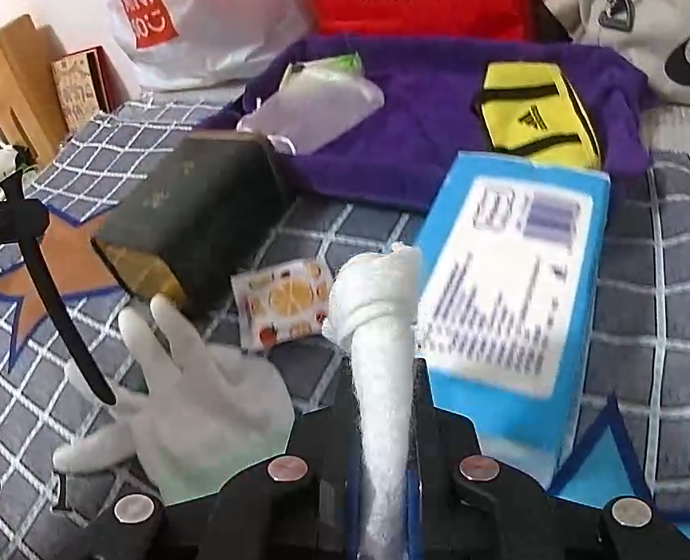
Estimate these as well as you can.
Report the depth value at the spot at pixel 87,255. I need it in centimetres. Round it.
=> around 38 centimetres
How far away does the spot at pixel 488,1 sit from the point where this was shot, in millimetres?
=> around 388 millimetres
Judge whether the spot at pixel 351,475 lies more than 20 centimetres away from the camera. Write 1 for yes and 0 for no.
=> 0
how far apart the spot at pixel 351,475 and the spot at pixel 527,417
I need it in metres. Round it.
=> around 0.11 metres
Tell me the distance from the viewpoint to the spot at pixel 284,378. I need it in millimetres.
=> around 265 millimetres
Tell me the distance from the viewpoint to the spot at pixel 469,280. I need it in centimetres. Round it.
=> around 21 centimetres
